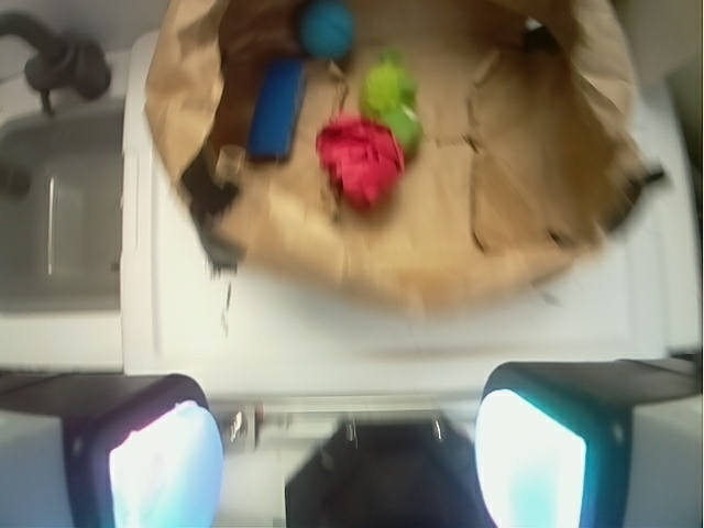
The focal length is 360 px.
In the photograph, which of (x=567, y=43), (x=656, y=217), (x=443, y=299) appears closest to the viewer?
(x=443, y=299)

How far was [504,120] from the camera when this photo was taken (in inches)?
10.49

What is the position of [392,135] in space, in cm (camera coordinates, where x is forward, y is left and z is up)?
(23.7, -3.8, 8.8)

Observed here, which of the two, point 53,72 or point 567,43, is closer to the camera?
point 567,43

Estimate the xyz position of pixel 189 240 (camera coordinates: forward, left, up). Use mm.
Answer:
(284, 114, 23)

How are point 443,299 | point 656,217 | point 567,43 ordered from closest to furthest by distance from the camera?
point 443,299 < point 567,43 < point 656,217

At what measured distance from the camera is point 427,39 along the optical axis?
0.887ft

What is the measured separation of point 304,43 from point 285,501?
0.317 m

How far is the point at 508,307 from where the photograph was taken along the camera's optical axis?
0.265m

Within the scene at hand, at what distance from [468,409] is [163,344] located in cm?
23.7

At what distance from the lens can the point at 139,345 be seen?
0.282 meters

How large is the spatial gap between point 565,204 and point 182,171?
0.254m

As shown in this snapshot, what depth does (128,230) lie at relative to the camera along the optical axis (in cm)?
28.7

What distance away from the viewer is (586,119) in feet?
0.612

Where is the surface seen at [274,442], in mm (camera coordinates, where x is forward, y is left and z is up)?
(270, 45, -131)

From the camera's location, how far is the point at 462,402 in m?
0.263

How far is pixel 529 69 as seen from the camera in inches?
10.27

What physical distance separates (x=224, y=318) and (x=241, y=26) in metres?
0.212

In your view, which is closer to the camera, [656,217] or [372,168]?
[372,168]

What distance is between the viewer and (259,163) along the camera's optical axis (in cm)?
27.4

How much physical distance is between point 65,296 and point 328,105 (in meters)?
0.267

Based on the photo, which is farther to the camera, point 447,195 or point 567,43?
point 447,195

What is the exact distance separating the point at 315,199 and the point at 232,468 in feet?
0.702
